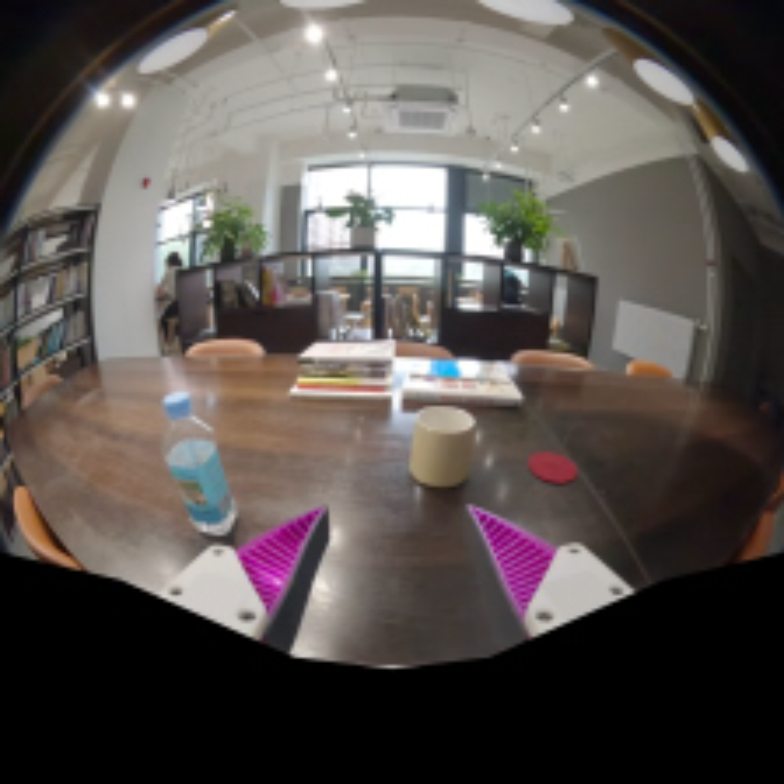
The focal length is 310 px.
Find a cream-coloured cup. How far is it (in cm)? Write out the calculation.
Position in the image: (442, 446)
Edge pixels: (411, 446), (474, 446)
Size in the image = 474 - 411 = 63 px
True size ≈ 8.5 cm
Distance = focal length * true size / size in the image = 310 * 8.5 / 63 = 41.8 cm
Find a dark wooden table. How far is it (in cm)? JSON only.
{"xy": [351, 474], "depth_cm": 43.6}
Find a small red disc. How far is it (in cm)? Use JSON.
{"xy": [558, 467], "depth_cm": 44.1}
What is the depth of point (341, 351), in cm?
78.7
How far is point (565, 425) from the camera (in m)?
0.59
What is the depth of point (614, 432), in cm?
54.7
